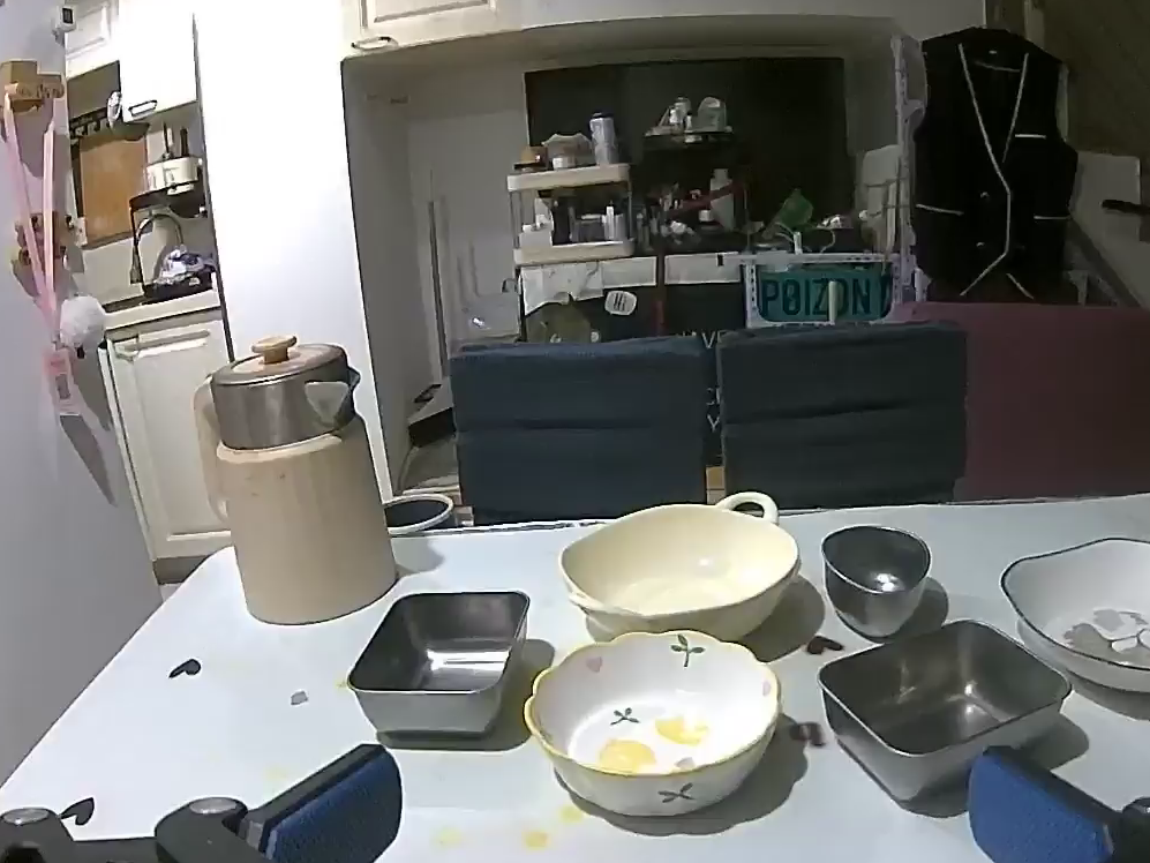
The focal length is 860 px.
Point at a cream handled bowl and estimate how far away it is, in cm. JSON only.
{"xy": [675, 570], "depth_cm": 74.7}
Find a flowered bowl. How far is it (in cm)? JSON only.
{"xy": [653, 719], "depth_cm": 56.0}
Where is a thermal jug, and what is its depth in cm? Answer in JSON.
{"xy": [300, 496], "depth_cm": 65.5}
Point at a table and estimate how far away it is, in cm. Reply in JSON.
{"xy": [112, 749], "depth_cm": 52.6}
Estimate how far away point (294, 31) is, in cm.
183.2
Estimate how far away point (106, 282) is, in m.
2.43
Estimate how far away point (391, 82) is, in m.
2.20
